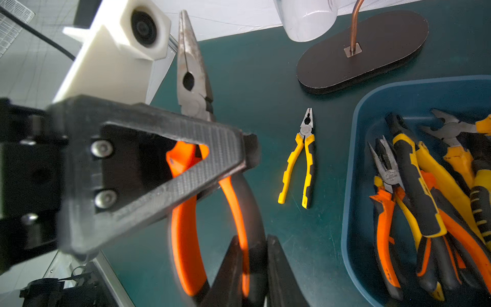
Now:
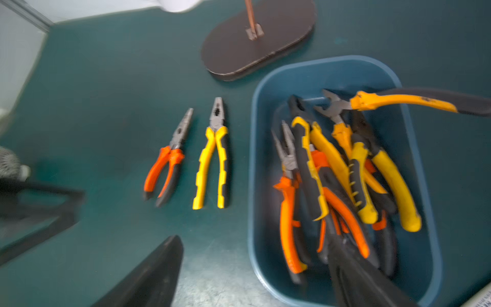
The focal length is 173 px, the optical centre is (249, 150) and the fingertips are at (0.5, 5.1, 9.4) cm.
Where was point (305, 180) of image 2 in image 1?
[414, 196]
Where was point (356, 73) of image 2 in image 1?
[483, 94]
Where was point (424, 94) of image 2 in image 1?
out of view
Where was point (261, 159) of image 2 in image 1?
[354, 169]
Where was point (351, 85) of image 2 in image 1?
[474, 107]
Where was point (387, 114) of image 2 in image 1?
out of view
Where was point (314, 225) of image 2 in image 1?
[409, 249]
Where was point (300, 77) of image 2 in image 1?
[407, 95]
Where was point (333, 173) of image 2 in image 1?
[445, 198]
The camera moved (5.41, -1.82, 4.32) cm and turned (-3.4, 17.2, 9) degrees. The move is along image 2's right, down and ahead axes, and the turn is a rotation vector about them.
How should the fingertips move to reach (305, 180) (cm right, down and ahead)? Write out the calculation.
Match in image 1: (414, 196)
Lens distortion: small
Without the rotation = (414, 196) rotated by (3.4, -17.2, -9) degrees = (337, 160)
Shift in x = 337 - 305 = 32 px
Pixels from centre = 337 - 249 = 88 px
Depth = (focal length · move right - pixels from centre · move ahead) / shift = (173 · 5.41 - 88 · 4.32) / 32 = (935.93 - 380.16) / 32 = 555.77 / 32 = 17.4 cm
Right of the camera = (x - centre x) · depth / focal length = (305 - 249) · 17.4 / 173 = 5.6 cm
Down from the camera = (y - centre y) · depth / focal length = (180 - 150) · 17.4 / 173 = 3.0 cm
From the fingertips = (right, down, depth) - fingertips = (5.6, 3.0, 17.4) - (0.5, 5.1, 9.4) = (5.1, -2.1, 8.0) cm
If I closed now, would that point be between the fingertips? no
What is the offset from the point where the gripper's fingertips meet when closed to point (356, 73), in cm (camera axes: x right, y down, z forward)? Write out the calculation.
Match in image 1: (483, 94)
Lens distortion: small, but non-square pixels can throw off triangulation
Depth ≈ 23.2 cm
Right of the camera ≈ 14.4 cm
Down from the camera ≈ -9.6 cm
From the fingertips = (right, down, depth) - fingertips = (14.4, -9.6, 23.2) - (0.5, 5.1, 9.4) = (13.9, -14.7, 13.8) cm
If I closed now, would that point be between the fingertips? no
